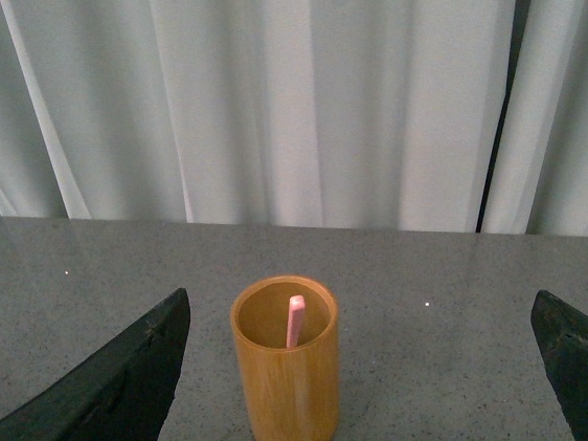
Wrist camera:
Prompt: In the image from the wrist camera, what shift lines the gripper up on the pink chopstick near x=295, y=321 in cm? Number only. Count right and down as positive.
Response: (-2.1, +10.3)

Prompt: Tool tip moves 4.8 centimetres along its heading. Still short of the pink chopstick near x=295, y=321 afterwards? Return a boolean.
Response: True

